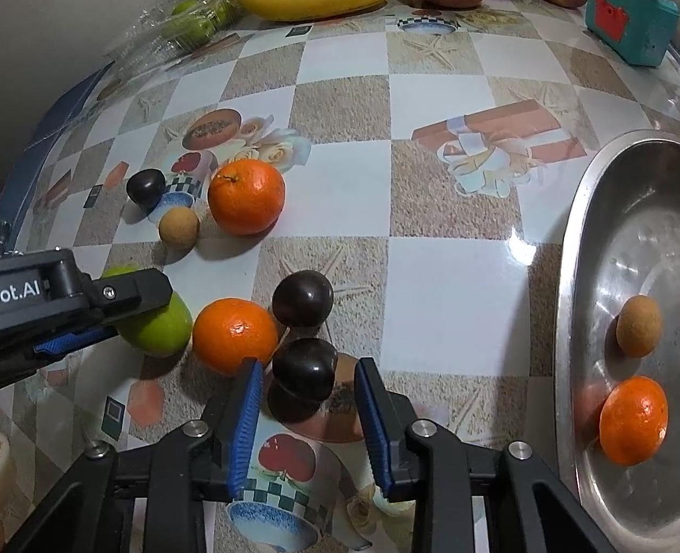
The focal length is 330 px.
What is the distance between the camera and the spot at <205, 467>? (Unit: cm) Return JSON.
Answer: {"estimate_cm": 6.3}
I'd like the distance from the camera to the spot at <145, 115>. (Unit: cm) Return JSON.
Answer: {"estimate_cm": 25.2}
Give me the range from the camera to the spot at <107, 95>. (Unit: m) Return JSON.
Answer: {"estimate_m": 0.316}
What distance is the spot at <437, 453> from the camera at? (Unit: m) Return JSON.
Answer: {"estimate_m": 0.067}
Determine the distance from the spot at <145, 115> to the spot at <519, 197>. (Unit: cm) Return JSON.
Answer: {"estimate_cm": 31.9}
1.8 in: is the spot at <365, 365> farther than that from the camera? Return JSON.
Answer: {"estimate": true}
